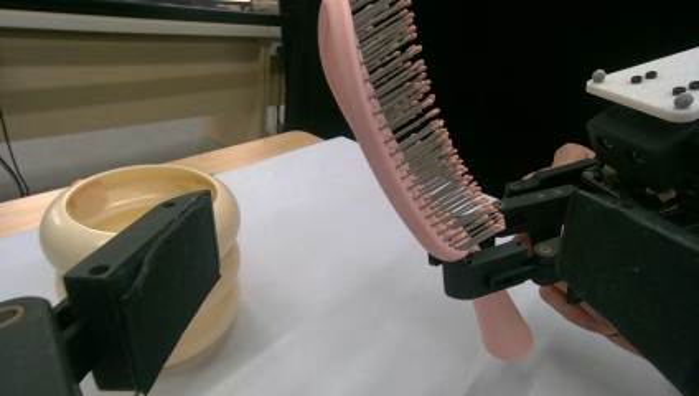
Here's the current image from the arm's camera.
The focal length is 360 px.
Can you tell how much farther the camera is from point (434, 307) than from the cup at (124, 202)?
~0.062m.
How far does point (528, 334) lie from the point of view of this shot?
~0.215m.
For this image, determine the depth of point (203, 30).
~1.419m.
Order point (66, 60) and point (666, 84) by distance to the camera: which is closest?
Point (666, 84).
What's the camera depth reading for point (286, 278)?
~0.309m.
